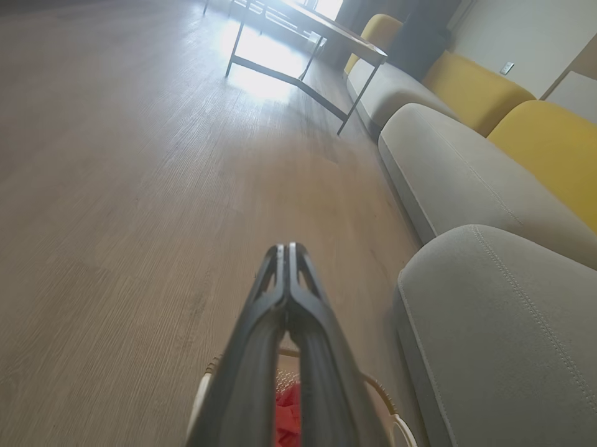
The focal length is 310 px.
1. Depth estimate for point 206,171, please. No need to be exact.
Depth: 94 centimetres.
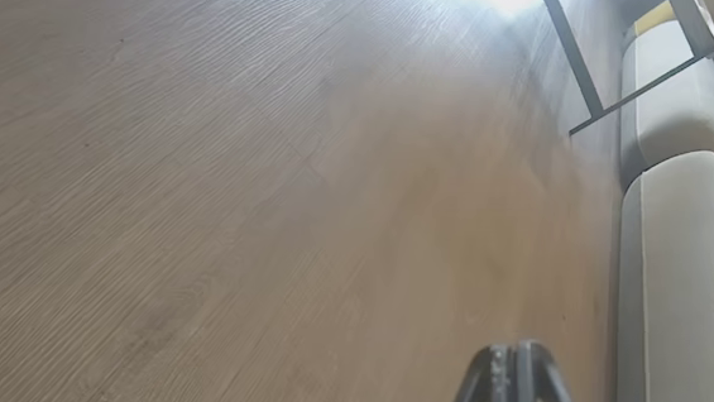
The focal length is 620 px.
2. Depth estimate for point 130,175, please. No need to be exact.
Depth: 68 centimetres.
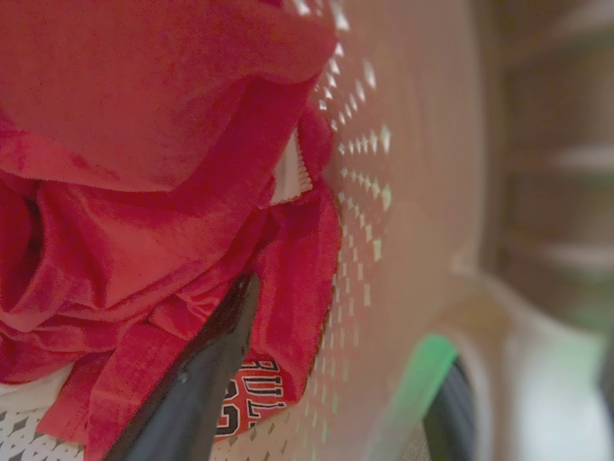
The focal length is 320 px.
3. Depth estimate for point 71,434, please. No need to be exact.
Depth: 14 centimetres.
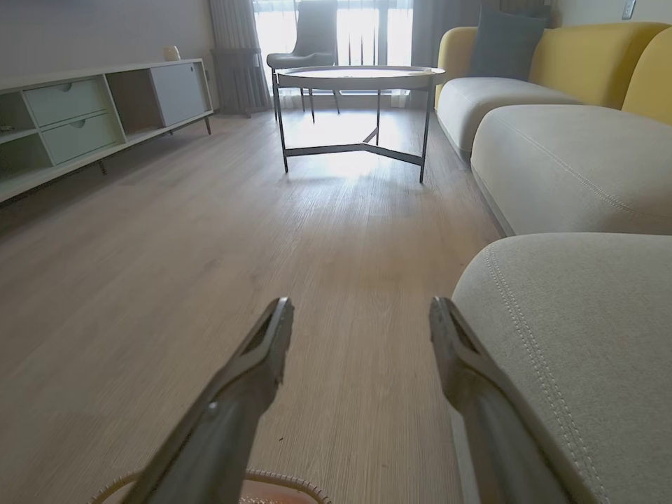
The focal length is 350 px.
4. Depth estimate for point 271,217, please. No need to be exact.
Depth: 132 centimetres.
